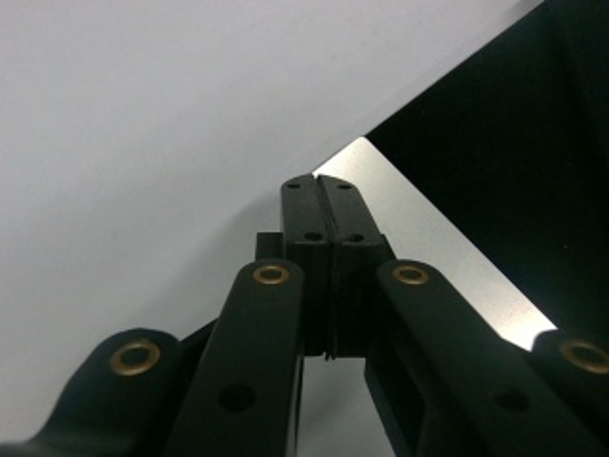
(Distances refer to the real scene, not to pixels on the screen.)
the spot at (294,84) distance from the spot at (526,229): 83 mm
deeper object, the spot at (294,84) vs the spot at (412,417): the spot at (294,84)
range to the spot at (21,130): 122 mm
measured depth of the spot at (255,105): 130 mm
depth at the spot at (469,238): 120 mm
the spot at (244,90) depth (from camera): 132 mm
